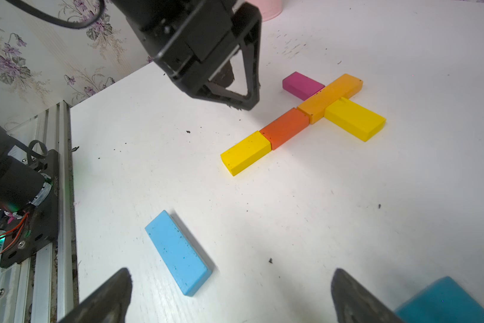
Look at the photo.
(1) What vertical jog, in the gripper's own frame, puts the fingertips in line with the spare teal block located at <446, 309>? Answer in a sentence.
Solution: In the gripper frame, the vertical correction needed to align with the spare teal block located at <446, 309> is 5.3 cm down.
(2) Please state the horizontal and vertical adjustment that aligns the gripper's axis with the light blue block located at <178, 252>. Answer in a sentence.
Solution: The gripper should go 4.9 cm to the left and 7.5 cm down.
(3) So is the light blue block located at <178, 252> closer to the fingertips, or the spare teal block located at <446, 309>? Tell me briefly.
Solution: Looks like the light blue block.
